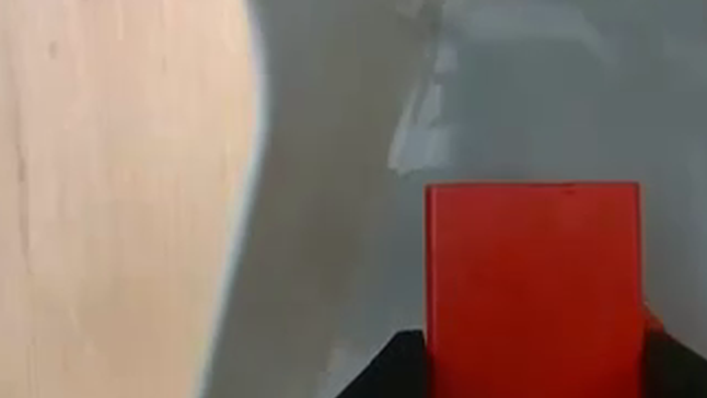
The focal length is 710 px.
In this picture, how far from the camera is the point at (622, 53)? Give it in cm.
around 13.3 centimetres

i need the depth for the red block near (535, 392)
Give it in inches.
around 3.6 inches

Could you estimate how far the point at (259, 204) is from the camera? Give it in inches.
around 5.9 inches

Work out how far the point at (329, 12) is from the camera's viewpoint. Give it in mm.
around 142 millimetres

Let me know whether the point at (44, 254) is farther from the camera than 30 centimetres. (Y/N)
N

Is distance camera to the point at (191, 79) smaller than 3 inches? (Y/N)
N

